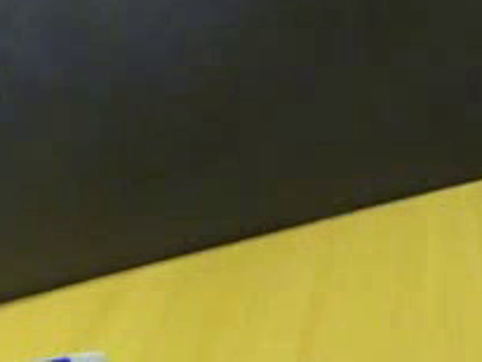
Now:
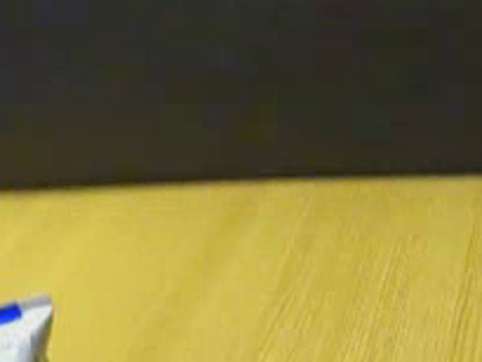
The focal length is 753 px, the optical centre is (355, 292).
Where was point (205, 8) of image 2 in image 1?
[25, 110]
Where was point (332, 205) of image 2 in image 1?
[190, 275]
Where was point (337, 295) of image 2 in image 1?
[190, 359]
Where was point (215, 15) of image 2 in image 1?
[35, 115]
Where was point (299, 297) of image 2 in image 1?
out of view
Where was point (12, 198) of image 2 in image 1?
out of view
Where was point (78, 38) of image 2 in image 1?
out of view
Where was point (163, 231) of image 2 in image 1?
[42, 332]
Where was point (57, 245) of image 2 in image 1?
out of view
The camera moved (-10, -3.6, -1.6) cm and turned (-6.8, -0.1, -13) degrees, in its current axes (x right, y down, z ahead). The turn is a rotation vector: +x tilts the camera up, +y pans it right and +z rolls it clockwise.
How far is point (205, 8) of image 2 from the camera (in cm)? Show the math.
In image 1: (25, 110)
Lens distortion: too large to triangulate
Depth by eye ≈ 55.9 cm
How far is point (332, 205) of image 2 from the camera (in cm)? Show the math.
In image 1: (190, 275)
Lens distortion: too large to triangulate
Depth by eye ≈ 61.7 cm
